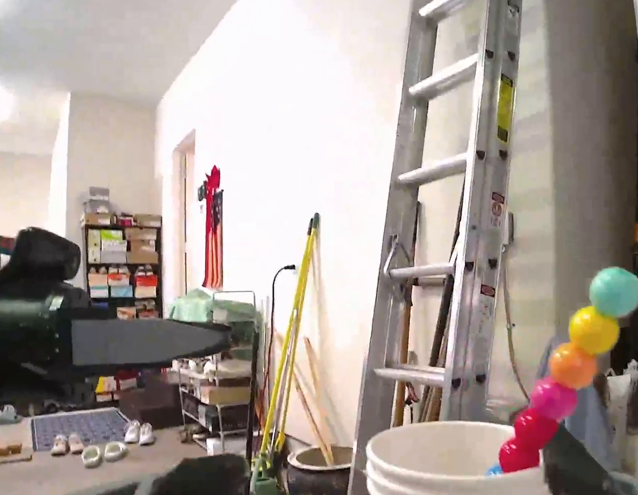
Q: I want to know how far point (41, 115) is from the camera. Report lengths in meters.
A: 5.97 meters.
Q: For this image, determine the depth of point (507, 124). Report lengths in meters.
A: 1.35 meters.
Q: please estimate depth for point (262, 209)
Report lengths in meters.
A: 3.24 meters.
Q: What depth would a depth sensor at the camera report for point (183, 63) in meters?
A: 4.81 meters.
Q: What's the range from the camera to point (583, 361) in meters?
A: 0.16 meters.
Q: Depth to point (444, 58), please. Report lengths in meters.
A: 1.81 meters.
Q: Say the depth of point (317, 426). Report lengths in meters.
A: 2.51 meters.
